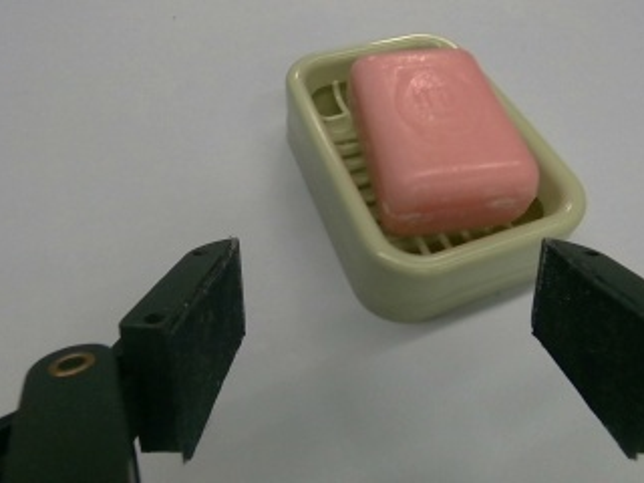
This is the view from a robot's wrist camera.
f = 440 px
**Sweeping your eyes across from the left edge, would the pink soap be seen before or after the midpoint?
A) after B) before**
A) after

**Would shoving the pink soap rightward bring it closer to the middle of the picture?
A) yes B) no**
B) no

